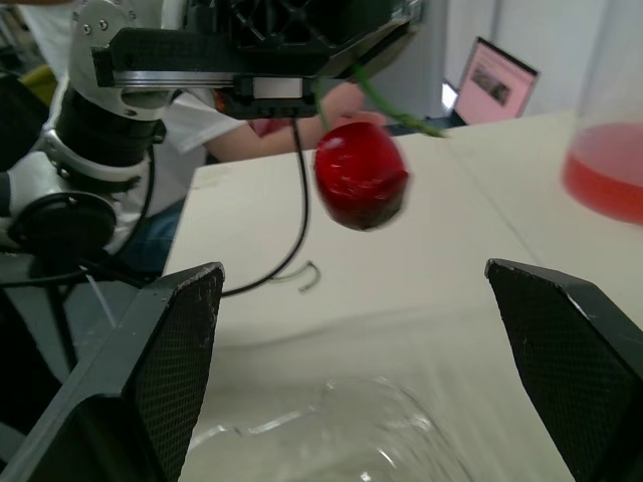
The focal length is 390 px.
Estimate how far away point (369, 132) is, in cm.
9.8
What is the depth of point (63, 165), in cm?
25.8
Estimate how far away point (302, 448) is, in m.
0.277
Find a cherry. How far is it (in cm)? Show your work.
Location: (362, 176)
Edge pixels: (341, 126), (381, 225)
Apparent size = √((381 − 341)² + (225 − 126)²) = 107 px
Physical size ≈ 2.7 cm
Depth = focal length × physical size ÷ apparent size = 390 × 2.7 ÷ 107 = 9.8 cm
